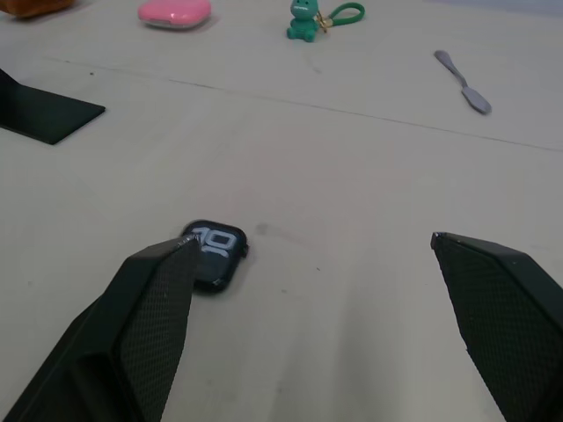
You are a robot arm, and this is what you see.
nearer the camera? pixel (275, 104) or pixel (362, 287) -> Pixel (362, 287).
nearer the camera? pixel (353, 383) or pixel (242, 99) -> Pixel (353, 383).
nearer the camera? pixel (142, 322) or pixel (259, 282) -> Pixel (142, 322).
